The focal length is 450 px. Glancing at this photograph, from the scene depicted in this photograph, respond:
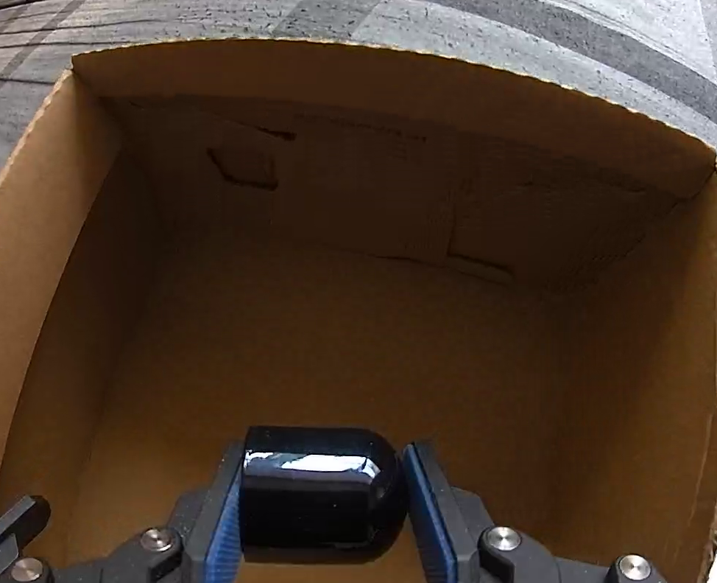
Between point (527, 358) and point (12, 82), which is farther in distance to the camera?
point (12, 82)

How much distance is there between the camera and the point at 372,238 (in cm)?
19.6

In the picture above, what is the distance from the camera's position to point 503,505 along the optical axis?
16.7 cm

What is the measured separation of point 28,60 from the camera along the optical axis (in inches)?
12.17

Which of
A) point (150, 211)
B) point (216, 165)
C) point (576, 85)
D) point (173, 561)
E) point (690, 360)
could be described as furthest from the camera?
point (576, 85)

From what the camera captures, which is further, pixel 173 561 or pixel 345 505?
pixel 345 505

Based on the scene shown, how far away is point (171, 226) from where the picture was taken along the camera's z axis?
0.715ft

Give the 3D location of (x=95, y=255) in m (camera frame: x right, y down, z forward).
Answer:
(-0.107, -0.017, 0.164)

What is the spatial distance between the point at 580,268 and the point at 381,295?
0.288ft

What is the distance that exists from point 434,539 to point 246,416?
12.3 cm

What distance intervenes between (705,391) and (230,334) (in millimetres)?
182

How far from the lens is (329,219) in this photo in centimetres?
19.1

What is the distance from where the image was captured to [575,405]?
17.3 centimetres

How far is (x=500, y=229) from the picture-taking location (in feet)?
0.545

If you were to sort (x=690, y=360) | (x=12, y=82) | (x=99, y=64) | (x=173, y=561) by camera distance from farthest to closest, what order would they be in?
(x=12, y=82) → (x=99, y=64) → (x=690, y=360) → (x=173, y=561)

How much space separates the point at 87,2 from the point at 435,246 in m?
0.445

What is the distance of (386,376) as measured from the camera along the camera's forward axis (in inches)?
7.43

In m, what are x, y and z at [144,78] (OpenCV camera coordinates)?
(-0.070, -0.074, 0.129)

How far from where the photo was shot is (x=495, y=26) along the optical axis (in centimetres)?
26.8

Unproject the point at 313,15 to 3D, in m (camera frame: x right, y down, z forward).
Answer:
(-0.028, -0.198, 0.279)

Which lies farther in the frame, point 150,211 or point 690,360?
point 150,211

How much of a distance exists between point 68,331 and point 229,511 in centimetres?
11.8

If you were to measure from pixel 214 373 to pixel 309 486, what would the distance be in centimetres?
10.9
